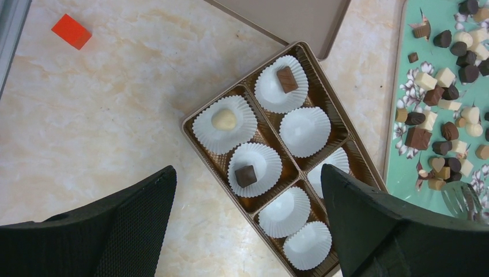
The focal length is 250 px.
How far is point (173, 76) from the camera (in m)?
0.34
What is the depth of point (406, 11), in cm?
42.7
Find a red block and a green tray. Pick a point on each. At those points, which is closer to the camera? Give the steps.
Red block: at (72, 32), depth ≈ 28.1 cm
Green tray: at (406, 160), depth ≈ 46.2 cm
Comparison: 28.1 < 46.2
Closer: red block
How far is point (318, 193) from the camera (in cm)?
39.6
